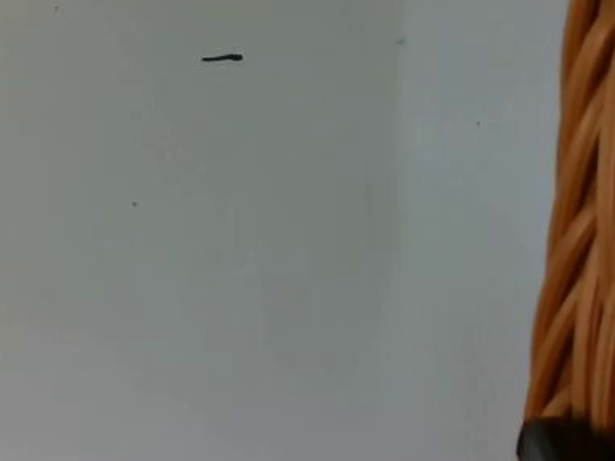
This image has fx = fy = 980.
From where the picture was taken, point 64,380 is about 32.5 centimetres away.
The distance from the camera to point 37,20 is 29.5 centimetres.
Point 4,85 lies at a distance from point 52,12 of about 2.7 centimetres.
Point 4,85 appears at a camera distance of 29.5 centimetres.
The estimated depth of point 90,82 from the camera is 30.6 centimetres.
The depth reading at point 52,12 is 29.6 centimetres.
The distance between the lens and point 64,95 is 30.3 centimetres.
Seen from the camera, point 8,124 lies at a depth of 29.8 centimetres.
